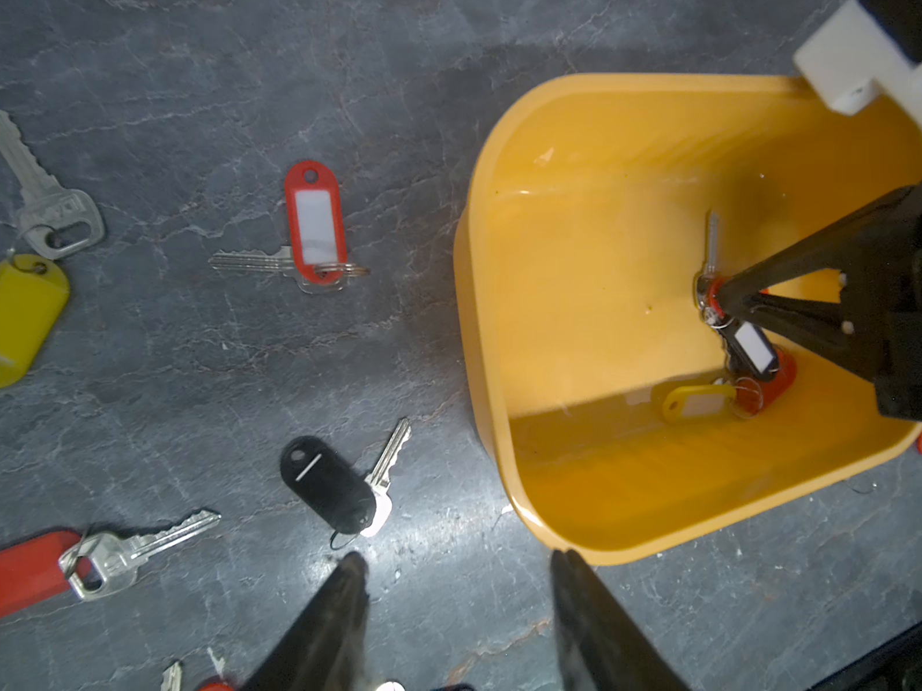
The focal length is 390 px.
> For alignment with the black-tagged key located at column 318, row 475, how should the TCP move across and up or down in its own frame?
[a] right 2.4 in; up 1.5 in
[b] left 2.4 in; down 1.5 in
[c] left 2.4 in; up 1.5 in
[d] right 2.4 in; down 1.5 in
b
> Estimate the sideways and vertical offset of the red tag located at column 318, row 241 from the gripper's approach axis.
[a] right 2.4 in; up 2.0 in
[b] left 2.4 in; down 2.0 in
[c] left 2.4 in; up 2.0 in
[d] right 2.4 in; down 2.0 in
c
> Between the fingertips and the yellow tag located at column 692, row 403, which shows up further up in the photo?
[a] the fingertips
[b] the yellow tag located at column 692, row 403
b
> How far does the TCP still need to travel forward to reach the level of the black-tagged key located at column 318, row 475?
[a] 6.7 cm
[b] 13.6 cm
a
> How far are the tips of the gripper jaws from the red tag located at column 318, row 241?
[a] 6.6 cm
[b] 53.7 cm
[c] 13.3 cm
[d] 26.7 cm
c
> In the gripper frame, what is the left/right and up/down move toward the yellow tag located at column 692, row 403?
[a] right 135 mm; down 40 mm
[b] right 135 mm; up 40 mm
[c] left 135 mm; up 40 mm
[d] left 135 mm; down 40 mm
a
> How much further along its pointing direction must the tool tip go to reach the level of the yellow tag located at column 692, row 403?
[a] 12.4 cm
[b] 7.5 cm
a
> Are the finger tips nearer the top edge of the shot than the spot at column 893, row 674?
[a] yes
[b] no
a
